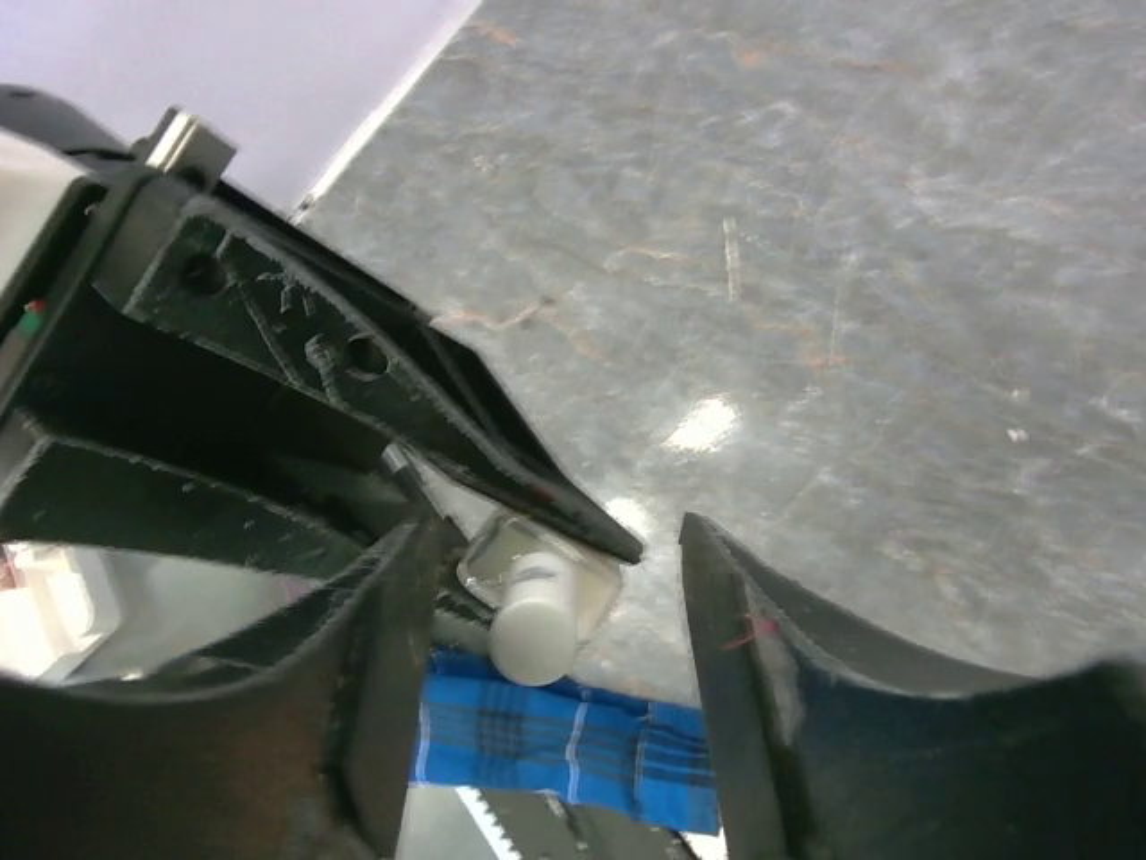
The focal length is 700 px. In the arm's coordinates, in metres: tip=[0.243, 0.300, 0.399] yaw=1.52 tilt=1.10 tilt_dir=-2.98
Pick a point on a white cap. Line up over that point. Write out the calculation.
White cap: at (534, 644)
Going straight down, the gripper lands at: (584, 532)
Offset right in the picture: about -0.002 m
Offset up in the picture: about -0.023 m
Picture right, in the arm's axes = (cos(yaw), sin(yaw)) = (cos(1.52), sin(1.52)) = (0.051, 0.999)
Picture up, in the arm's axes = (-sin(yaw), cos(yaw)) = (-0.999, 0.051)
Move = offset right * picture right + offset up * picture up = -0.002 * (0.051, 0.999) + (-0.023) * (-0.999, 0.051) = (0.023, -0.003) m
Goal = tip + move = (0.243, 0.300) + (0.023, -0.003) = (0.266, 0.297) m
Length of the move = sqrt(0.023^2 + (-0.003)^2) = 0.023 m
Lined up before moving (within 0.02 m)? 0.023 >= 0.02, so no
